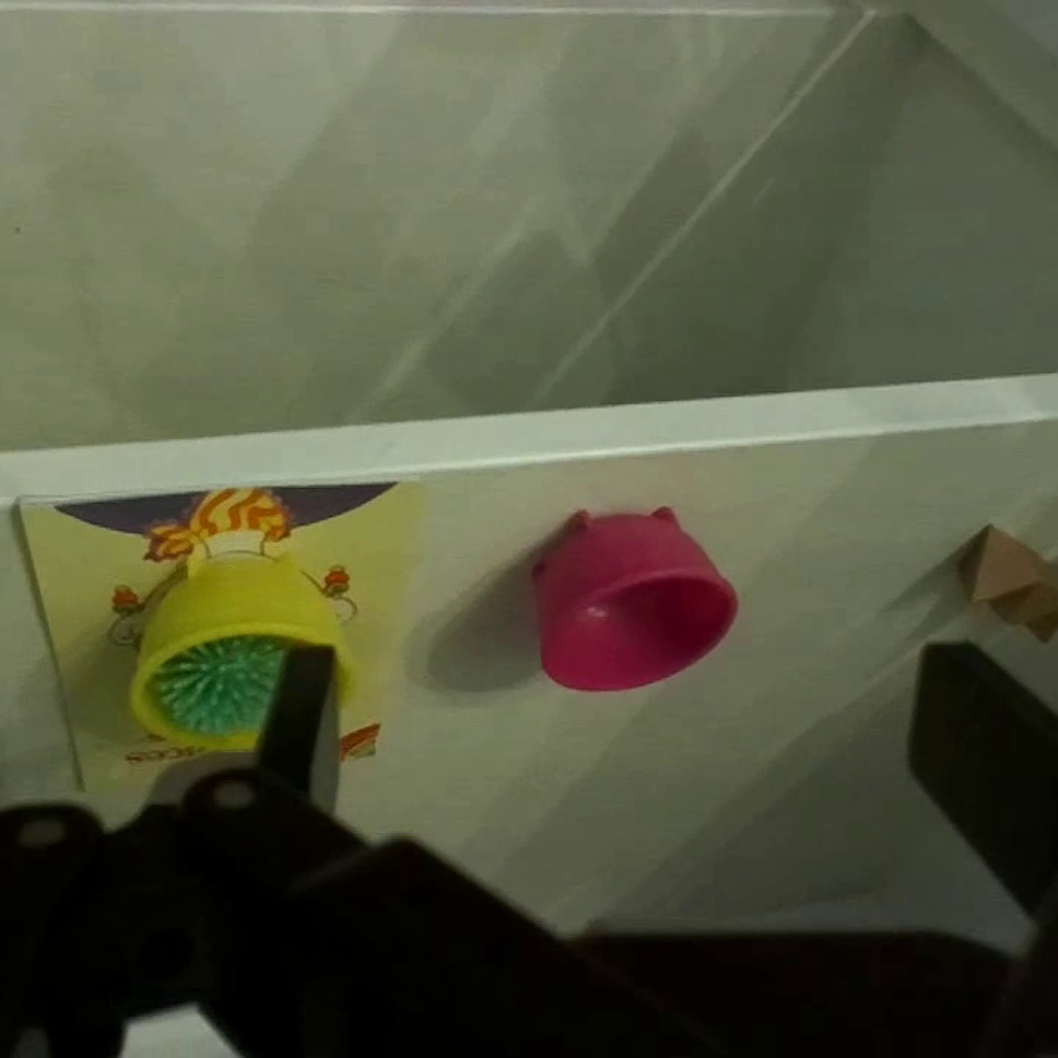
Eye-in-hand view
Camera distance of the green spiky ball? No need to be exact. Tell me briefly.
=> That's 28 cm.
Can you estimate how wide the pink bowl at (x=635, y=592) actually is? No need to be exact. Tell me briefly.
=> Best guess: 6 cm.
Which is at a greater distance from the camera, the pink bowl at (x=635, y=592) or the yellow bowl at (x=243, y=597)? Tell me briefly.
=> I think the pink bowl.
